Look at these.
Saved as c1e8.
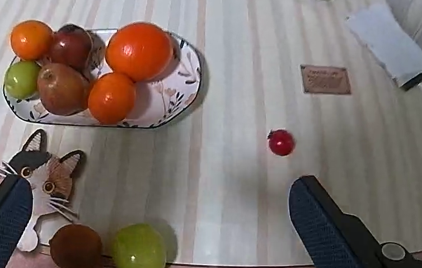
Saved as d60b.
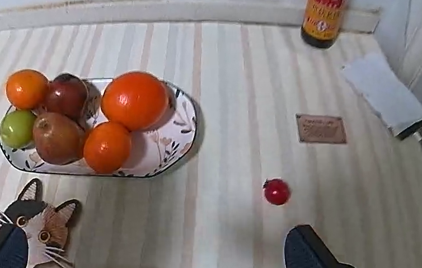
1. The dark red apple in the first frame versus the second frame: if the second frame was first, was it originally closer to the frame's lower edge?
Yes
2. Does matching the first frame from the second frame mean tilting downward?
Yes
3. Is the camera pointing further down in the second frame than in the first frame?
No
